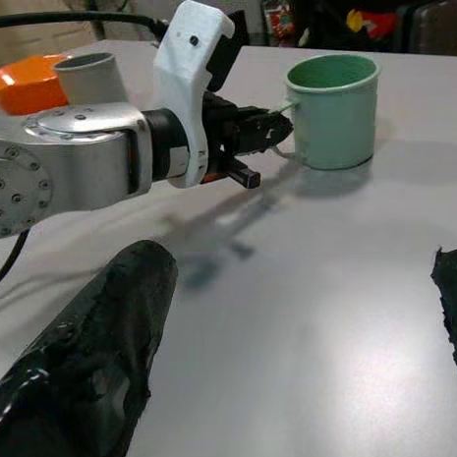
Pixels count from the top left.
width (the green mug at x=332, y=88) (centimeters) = 7.2
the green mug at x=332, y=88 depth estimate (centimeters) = 31.6
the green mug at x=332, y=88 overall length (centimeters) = 11.2
